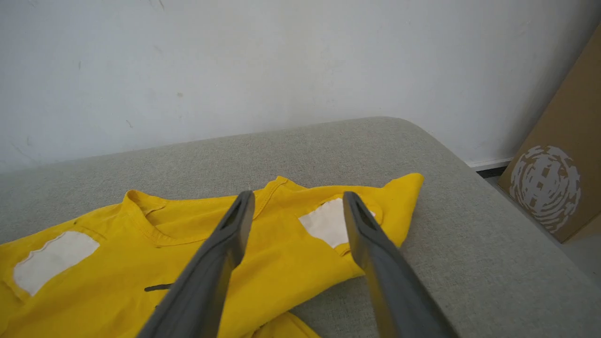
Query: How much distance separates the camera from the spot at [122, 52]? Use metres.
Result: 0.397 m.
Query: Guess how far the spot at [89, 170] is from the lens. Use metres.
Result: 0.344 m.
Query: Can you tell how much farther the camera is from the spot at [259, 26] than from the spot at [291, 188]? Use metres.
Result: 0.145 m.
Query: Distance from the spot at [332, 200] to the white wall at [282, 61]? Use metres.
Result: 0.318 m.
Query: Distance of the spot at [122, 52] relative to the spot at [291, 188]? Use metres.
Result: 0.401 m.
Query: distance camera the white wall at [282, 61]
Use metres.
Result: 0.447 m.
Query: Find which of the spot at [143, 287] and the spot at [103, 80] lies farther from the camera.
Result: The spot at [103, 80].
